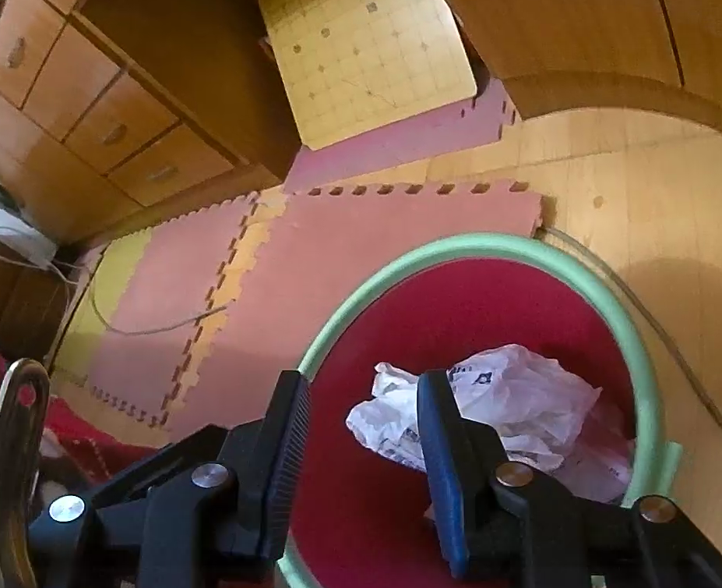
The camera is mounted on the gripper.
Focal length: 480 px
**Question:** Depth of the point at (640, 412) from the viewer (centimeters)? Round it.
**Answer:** Maybe 19 centimeters.

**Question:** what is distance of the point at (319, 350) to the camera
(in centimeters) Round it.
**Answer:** About 34 centimeters from the camera.

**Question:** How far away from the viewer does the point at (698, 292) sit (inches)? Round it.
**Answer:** Around 16 inches.

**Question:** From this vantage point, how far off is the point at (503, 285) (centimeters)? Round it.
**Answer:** About 30 centimeters.

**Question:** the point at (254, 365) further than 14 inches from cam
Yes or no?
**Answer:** yes

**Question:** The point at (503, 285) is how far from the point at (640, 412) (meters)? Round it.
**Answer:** I get 0.13 meters.

